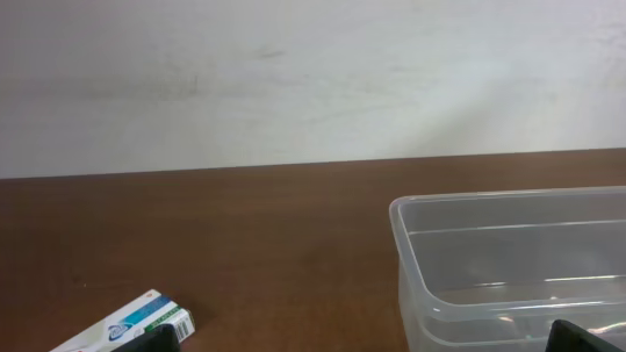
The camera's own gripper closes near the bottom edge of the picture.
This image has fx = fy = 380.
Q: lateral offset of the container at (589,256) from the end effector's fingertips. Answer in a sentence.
The left/right gap between the gripper fingers and the container measures 0.211 m to the right.

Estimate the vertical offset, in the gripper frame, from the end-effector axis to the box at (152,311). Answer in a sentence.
The up/down offset of the box at (152,311) from the tool axis, in the end effector's frame, is 0.134 m down.

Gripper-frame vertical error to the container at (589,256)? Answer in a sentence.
The gripper's vertical error to the container at (589,256), expressed in its own frame, is 0.123 m down.

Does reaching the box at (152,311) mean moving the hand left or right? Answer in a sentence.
Relative to the end effector, the box at (152,311) falls on the left.

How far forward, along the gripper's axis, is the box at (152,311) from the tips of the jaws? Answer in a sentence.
The forward offset of the box at (152,311) from the gripper's fingertips along the gripper's axis is 0.163 m.

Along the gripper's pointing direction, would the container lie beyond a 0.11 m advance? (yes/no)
Yes.

